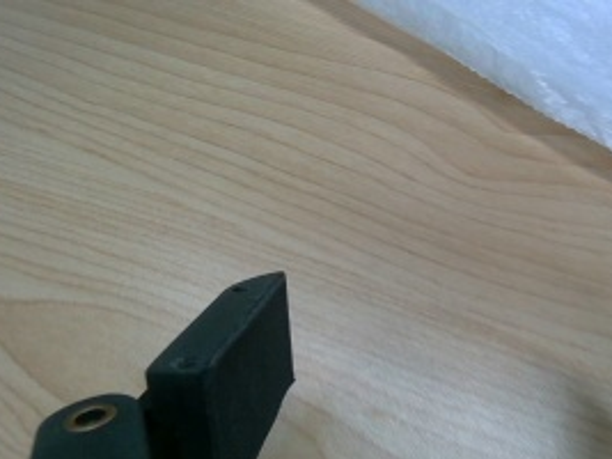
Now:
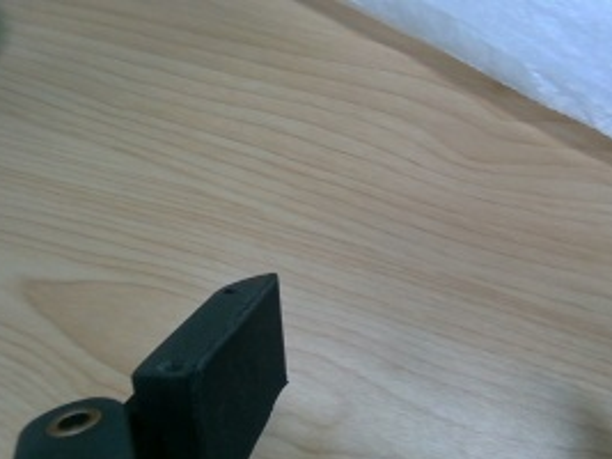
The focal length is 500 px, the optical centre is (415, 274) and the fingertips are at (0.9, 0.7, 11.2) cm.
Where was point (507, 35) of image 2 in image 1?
[512, 38]
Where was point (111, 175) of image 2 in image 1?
[78, 180]
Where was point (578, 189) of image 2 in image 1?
[584, 212]
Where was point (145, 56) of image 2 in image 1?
[123, 46]
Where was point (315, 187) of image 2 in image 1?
[299, 201]
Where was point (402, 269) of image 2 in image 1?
[388, 298]
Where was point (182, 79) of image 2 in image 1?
[161, 73]
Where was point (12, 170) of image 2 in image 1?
out of view
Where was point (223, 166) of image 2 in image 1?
[201, 174]
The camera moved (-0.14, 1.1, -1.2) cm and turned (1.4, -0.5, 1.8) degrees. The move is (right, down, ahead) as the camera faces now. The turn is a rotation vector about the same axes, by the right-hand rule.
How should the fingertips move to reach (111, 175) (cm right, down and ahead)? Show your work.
Match in image 1: (78, 180)
Lens distortion: small
Corrected for the turn = (78, 180) rotated by (-1.4, 0.5, -1.8) degrees = (83, 204)
Parallax in y = 204 - 175 = 29 px
Pixels from centre = 204 - 274 = -70 px
Depth = (focal length * move down - pixels from centre * move ahead) / parallax = (500 * 1.1 - (-70) * (-1.2)) / 29 = (550 - 84) / 29 = 466 / 29 = 16.1 cm
Right of the camera = (x - centre x) * depth / focal length = (111 - 415) * 16.1 / 500 = -9.8 cm
Down from the camera = (y - centre y) * depth / focal length = (175 - 274) * 16.1 / 500 = -3.2 cm
From the fingertips = (right, down, depth) - fingertips = (-9.8, -3.2, 16.1) - (0.9, 0.7, 11.2) = (-10.7, -3.9, 4.9) cm
Would the fingertips close on that exact spot? no
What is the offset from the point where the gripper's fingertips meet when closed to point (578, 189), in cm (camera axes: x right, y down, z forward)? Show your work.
Match in image 1: (584, 212)
Lens distortion: small
Corrected for the turn = (584, 212) rotated by (-1.4, 0.5, -1.8) degrees = (587, 219)
Parallax in y = 219 - 189 = 30 px
Pixels from centre = 219 - 274 = -55 px
Depth = (focal length * move down - pixels from centre * move ahead) / parallax = (500 * 1.1 - (-55) * (-1.2)) / 30 = (550 - 66) / 30 = 484 / 30 = 16.1 cm
Right of the camera = (x - centre x) * depth / focal length = (578 - 415) * 16.1 / 500 = 5.2 cm
Down from the camera = (y - centre y) * depth / focal length = (189 - 274) * 16.1 / 500 = -2.7 cm
From the fingertips = (right, down, depth) - fingertips = (5.2, -2.7, 16.1) - (0.9, 0.7, 11.2) = (4.3, -3.4, 4.9) cm
Would the fingertips close on that exact spot? no
